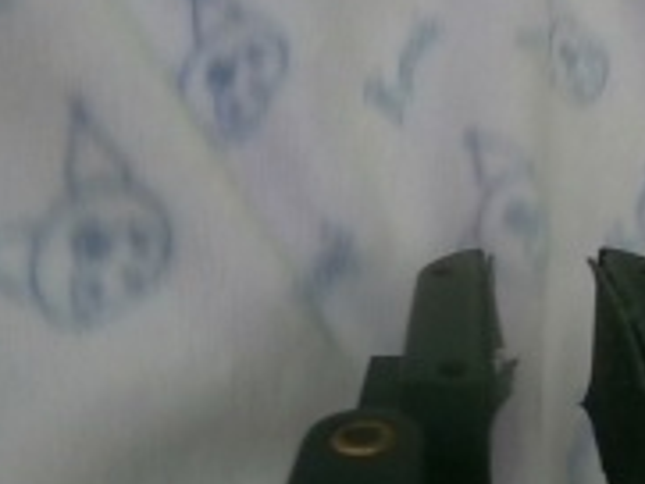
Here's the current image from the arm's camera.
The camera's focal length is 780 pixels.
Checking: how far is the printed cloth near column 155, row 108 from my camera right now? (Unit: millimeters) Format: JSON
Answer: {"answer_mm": 139}
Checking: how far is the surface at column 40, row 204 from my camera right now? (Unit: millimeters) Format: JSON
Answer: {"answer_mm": 128}
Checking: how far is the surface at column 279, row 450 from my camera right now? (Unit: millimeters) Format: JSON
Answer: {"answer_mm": 124}
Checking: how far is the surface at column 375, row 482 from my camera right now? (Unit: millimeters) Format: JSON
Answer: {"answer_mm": 65}
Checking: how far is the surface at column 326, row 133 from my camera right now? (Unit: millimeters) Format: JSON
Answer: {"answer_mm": 147}
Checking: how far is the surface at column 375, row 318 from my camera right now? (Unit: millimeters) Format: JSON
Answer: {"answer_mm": 135}
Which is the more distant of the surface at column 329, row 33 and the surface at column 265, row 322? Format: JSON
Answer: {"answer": "surface at column 329, row 33"}
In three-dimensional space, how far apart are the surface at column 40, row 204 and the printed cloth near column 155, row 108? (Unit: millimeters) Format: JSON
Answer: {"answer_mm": 25}
